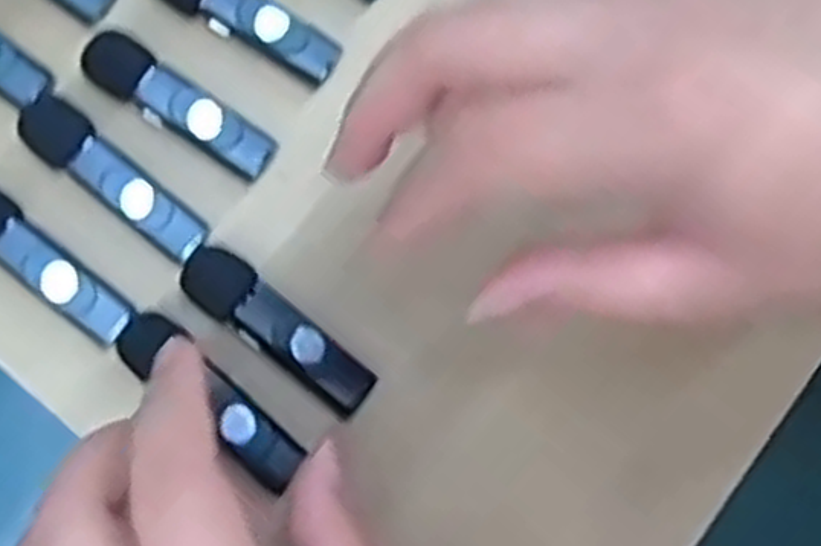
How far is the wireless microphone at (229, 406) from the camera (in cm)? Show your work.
Edges: (127, 324), (295, 474)
Real span across the view ≈ 6.5 cm
Span in the image = √((295 - 127)² + (474 - 324)²) = 225 px
Focal length ≈ 1130 px
Depth = focal length · real span / span in the image = 1130 · 6.5 / 225 = 32.6 cm
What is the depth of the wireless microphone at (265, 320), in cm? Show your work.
Edges: (187, 258), (368, 395)
Real span across the view ≈ 6.6 cm
Span in the image = √((368 - 187)² + (395 - 258)²) = 227 px
Depth = focal length · real span / span in the image = 1130 · 6.6 / 227 = 32.9 cm
